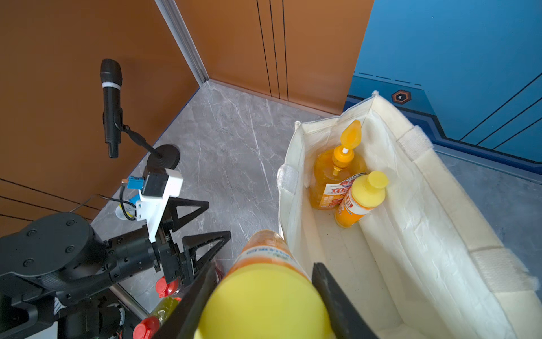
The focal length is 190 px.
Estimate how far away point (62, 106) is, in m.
0.494
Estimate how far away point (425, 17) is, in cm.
37.3
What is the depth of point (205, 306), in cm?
6.6
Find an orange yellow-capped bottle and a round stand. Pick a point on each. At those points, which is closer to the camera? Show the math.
Orange yellow-capped bottle: pixel (337, 164), depth ≈ 34.7 cm
Round stand: pixel (168, 161), depth ≈ 65.4 cm
Compare the depths: 34.7 < 65.4
Closer to the camera: orange yellow-capped bottle
